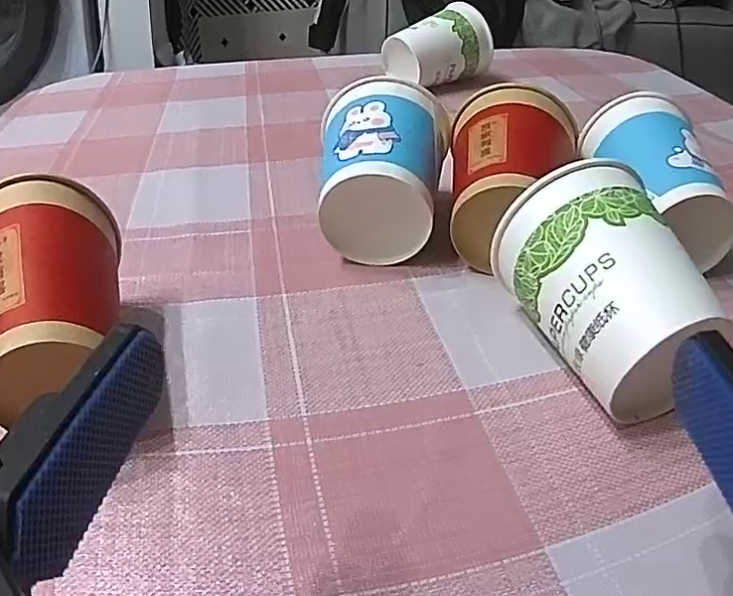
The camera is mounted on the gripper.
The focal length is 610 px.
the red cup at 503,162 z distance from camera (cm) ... 29.4
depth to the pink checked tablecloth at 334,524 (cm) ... 20.2
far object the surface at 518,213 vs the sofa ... sofa
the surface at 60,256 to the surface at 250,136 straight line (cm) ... 29.0
